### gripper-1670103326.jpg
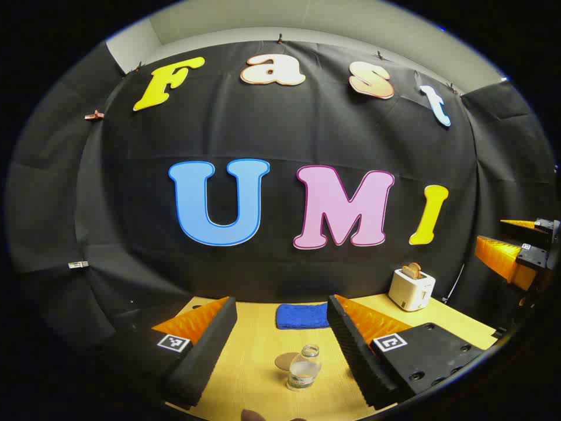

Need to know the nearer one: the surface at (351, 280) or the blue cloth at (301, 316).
The blue cloth at (301, 316) is the nearer one.
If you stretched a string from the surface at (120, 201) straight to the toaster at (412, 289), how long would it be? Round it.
My estimate is 49 inches.
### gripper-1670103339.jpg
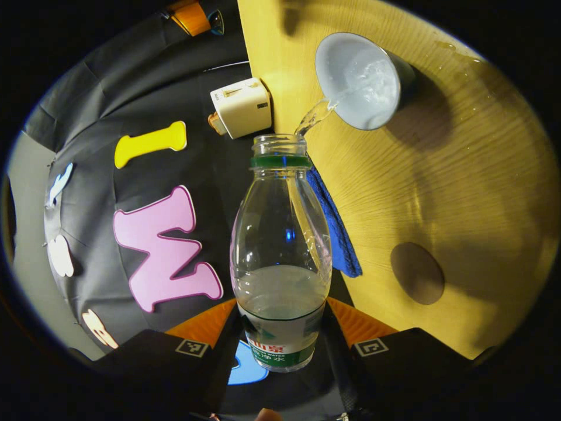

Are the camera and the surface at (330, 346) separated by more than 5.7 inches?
no
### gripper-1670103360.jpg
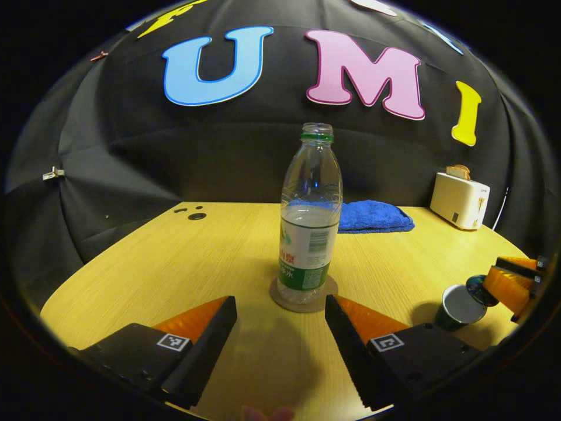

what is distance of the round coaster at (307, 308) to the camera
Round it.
Close to 8 inches.
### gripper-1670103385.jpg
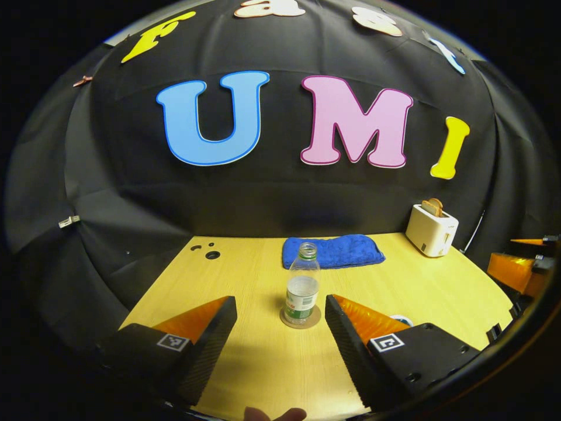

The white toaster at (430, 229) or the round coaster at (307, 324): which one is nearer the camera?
It's the round coaster.
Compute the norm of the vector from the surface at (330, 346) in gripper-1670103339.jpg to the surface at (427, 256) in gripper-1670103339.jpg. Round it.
~4 inches
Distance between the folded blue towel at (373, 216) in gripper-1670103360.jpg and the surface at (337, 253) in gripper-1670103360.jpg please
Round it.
roughly 6 inches
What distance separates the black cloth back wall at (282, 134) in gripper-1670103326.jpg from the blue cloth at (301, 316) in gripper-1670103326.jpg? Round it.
Just about 29 inches.
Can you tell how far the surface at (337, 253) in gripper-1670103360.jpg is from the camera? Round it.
The surface at (337, 253) in gripper-1670103360.jpg sits about 13 inches away.
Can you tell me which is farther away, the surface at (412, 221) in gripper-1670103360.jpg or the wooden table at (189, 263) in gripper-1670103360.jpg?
The surface at (412, 221) in gripper-1670103360.jpg, by depth.
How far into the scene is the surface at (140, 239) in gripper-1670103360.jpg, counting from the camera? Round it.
It's 14 inches away.
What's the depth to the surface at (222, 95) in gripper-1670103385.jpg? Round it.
16 inches, roughly.
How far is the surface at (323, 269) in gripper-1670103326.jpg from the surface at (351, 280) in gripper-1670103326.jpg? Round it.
The distance is about 6 inches.
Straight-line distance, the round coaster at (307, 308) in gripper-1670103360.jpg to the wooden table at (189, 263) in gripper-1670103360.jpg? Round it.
~8 inches
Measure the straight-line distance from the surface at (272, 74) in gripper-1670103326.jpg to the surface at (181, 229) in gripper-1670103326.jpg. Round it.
Roughly 29 inches.
